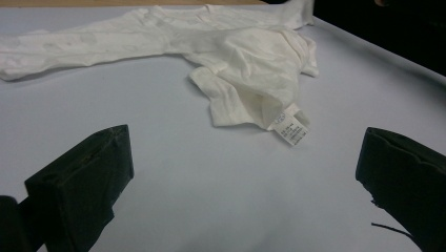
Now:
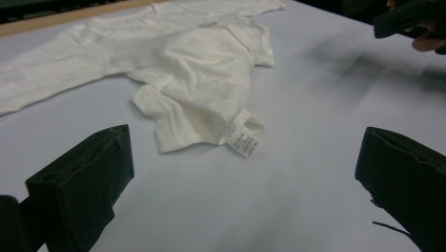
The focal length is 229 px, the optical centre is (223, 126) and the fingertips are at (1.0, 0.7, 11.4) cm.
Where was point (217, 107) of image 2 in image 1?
[275, 93]
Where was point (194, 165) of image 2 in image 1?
[244, 142]
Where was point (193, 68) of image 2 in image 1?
[248, 60]
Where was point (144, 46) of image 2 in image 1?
[203, 35]
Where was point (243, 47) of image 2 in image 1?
[294, 52]
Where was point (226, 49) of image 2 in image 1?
[279, 51]
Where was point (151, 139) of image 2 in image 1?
[205, 113]
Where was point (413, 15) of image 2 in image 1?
out of view
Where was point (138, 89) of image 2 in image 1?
[196, 69]
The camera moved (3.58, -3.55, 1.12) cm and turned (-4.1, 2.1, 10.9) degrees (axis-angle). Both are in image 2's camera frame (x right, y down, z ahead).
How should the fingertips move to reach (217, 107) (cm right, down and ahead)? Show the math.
Same point in image 1: (275, 93)
Lens distortion: small
Without the rotation = (275, 93) rotated by (4.1, -2.1, -10.9) degrees = (258, 68)
Disparity in x = 258 - 217 = 41 px
Pixels from centre = 258 - 223 = 35 px
Depth = (focal length * move right - pixels from centre * move ahead) / disparity = (229 * 3.58 - 35 * 1.12) / 41 = (819.82 - 39.2) / 41 = 780.62 / 41 = 19.0 cm
Right of the camera = (x - centre x) * depth / focal length = (217 - 223) * 19.0 / 229 = -0.5 cm
Down from the camera = (y - centre y) * depth / focal length = (107 - 126) * 19.0 / 229 = -1.6 cm
Offset = (right, down, depth) - fingertips = (-0.5, -1.6, 19.0) - (1.0, 0.7, 11.4) = (-1.5, -2.3, 7.6) cm
Between the fingers? no
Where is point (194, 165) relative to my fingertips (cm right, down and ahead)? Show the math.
Same point in image 1: (244, 142)
Lens distortion: small
Without the rotation = (244, 142) rotated by (4.1, -2.1, -10.9) degrees = (237, 122)
Disparity in x = 237 - 194 = 43 px
Pixels from centre = 237 - 223 = 14 px
Depth = (focal length * move right - pixels from centre * move ahead) / disparity = (229 * 3.58 - 14 * 1.12) / 43 = (819.82 - 15.68) / 43 = 804.14 / 43 = 18.7 cm
Right of the camera = (x - centre x) * depth / focal length = (194 - 223) * 18.7 / 229 = -2.4 cm
Down from the camera = (y - centre y) * depth / focal length = (165 - 126) * 18.7 / 229 = 3.2 cm
Offset = (right, down, depth) - fingertips = (-2.4, 3.2, 18.7) - (1.0, 0.7, 11.4) = (-3.4, 2.5, 7.3) cm
Between the fingers? no
